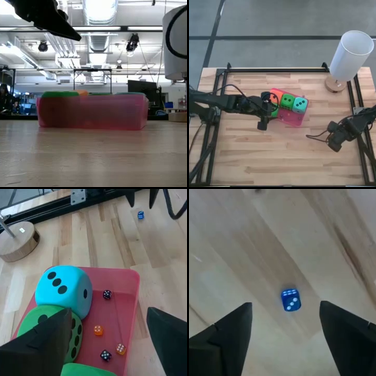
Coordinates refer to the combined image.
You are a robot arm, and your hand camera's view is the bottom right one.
Operator: What is the depth value of the tiny blue die at x=289, y=300? Roughly is fine.
Robot: 13 centimeters
